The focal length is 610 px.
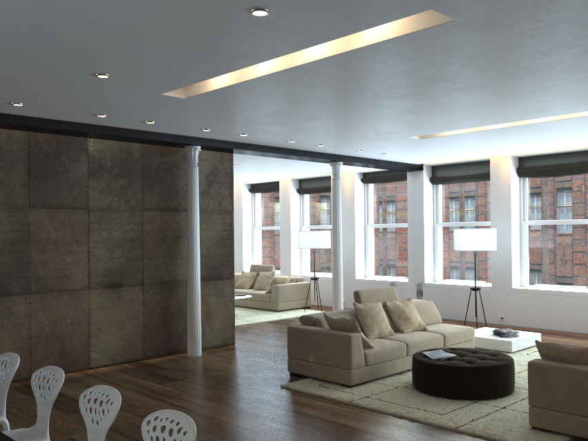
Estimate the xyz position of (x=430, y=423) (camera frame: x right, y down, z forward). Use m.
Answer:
(1.19, 1.76, 5.28)

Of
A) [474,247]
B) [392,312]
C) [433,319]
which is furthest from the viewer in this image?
[474,247]

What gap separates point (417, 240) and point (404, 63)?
768cm

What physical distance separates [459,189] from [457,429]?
292 inches

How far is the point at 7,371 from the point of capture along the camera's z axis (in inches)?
169

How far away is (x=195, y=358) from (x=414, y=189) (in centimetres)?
594

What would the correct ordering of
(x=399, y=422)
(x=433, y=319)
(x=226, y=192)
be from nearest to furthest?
(x=399, y=422) < (x=433, y=319) < (x=226, y=192)

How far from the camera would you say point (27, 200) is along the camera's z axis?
723 centimetres

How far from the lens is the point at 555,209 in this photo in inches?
413

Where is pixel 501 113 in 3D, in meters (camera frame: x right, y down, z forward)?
(2.32, -1.20, 6.81)

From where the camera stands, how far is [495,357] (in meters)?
6.31

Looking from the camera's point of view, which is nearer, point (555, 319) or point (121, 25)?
point (121, 25)

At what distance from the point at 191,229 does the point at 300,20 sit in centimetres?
504

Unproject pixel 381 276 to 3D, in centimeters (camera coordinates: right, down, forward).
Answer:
(189, 120, 1313)

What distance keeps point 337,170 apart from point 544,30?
6.58 meters

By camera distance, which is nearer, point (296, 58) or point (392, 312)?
point (296, 58)

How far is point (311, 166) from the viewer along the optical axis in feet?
39.6

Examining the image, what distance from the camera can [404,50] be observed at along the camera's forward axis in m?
4.47

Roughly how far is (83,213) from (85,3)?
4544 millimetres

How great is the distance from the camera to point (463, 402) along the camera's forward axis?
5875 millimetres

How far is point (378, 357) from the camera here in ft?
22.3

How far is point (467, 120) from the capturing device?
7264 mm

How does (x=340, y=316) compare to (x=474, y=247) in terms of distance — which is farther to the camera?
(x=474, y=247)
